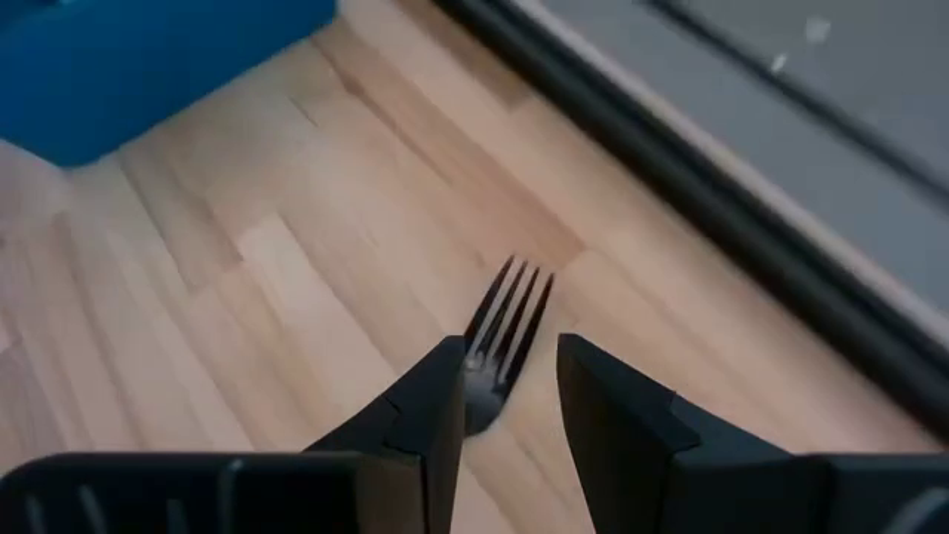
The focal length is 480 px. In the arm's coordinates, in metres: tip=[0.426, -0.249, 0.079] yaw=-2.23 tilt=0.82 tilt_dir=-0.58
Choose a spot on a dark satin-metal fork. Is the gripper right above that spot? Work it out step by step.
Dark satin-metal fork: pixel (504, 334)
Where the gripper would land: (517, 412)
Offset right in the image ≈ -0.003 m
Offset up in the image ≈ 0.029 m
Image right, in the arm's axes = (cos(yaw), sin(yaw)) = (cos(-2.23), sin(-2.23)) = (-0.612, -0.790)
Image up, in the arm's axes = (-sin(yaw), cos(yaw)) = (0.790, -0.612)
Move = offset right * image right + offset up * image up = -0.003 * (-0.612, -0.790) + 0.029 * (0.790, -0.612) = (0.025, -0.015) m
New position = tip + move = (0.426, -0.249) + (0.025, -0.015) = (0.451, -0.264) m
Distance to move = sqrt(0.025^2 + (-0.015)^2) = 0.029 m
Lined up (within 0.02 m)? 0.029 >= 0.02, so no
